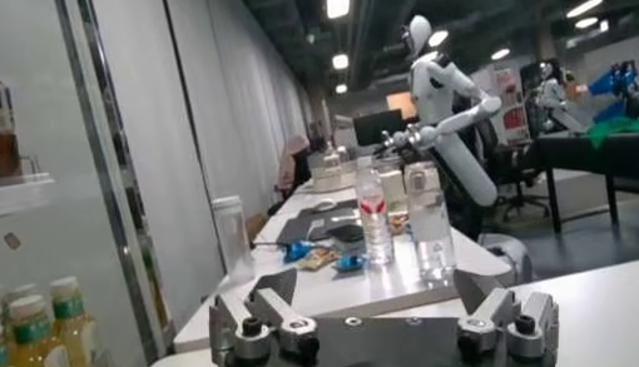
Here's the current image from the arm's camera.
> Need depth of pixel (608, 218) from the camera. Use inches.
approximately 121.5 inches
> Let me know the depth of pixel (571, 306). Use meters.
approximately 0.513 meters
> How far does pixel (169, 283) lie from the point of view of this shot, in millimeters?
approximately 2261 millimeters
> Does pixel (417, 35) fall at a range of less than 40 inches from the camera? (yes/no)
no
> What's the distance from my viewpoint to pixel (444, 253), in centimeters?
approximately 69.7 centimeters
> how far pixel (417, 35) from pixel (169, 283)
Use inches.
approximately 73.0 inches
